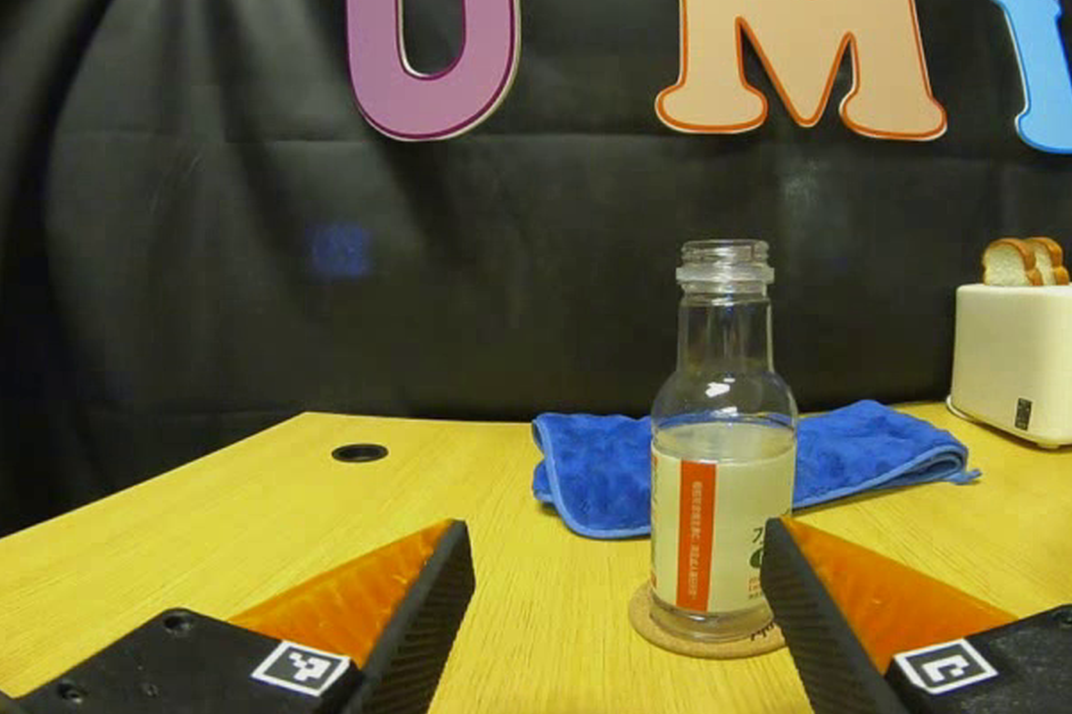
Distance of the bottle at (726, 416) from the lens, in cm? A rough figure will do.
about 19 centimeters
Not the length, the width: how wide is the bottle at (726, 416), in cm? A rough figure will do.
about 5 centimeters
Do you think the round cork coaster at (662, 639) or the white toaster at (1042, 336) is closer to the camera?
the round cork coaster
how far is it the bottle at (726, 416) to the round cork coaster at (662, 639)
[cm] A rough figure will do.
about 12 centimeters
